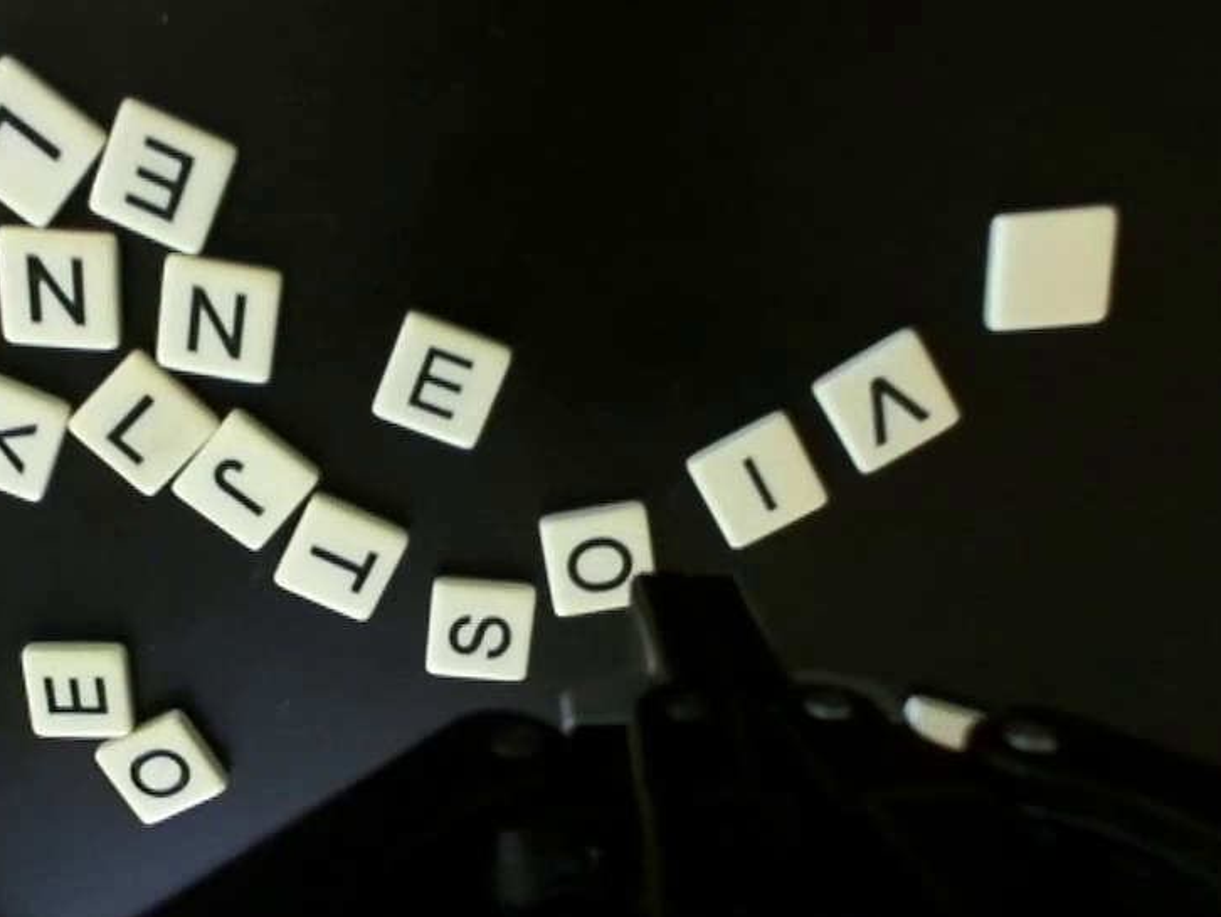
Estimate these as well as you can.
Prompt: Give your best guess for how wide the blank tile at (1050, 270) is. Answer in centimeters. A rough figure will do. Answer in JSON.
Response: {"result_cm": 2}

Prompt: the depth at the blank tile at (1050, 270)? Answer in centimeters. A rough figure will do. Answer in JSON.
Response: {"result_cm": 20}

